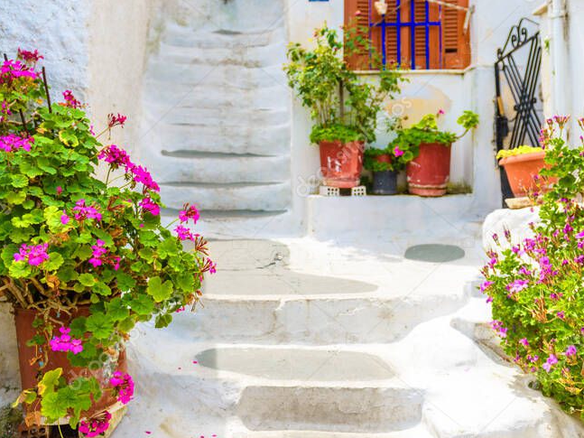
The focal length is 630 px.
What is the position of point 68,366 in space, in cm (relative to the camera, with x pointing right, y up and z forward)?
(-84, -55, 241)

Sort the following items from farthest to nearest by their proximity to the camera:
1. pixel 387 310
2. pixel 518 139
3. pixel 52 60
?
1. pixel 518 139
2. pixel 387 310
3. pixel 52 60

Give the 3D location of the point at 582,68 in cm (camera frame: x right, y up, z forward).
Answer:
(200, 103, 425)

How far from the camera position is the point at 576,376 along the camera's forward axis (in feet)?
7.63

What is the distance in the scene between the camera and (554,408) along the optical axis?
101 inches

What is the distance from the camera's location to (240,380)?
3.01 m

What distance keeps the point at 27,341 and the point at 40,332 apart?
0.12 m

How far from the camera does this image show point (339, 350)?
3.34m

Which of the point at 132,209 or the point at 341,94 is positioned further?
the point at 341,94

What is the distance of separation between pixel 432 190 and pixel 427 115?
2.46 feet

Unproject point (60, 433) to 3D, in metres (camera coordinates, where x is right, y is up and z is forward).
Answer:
(-0.83, -0.78, 2.33)

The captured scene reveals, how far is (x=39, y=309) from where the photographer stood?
7.60 ft

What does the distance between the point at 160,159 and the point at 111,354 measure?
380cm

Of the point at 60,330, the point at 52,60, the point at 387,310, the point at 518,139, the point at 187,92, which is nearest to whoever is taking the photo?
the point at 60,330

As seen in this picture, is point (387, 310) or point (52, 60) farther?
point (387, 310)

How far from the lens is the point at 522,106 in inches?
220

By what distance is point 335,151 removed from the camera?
5661 mm

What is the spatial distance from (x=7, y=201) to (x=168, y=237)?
58 centimetres

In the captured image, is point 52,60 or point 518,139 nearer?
point 52,60

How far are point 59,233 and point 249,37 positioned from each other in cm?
620

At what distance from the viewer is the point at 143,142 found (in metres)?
6.15

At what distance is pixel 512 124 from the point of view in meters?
5.83

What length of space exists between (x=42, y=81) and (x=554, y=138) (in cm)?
216
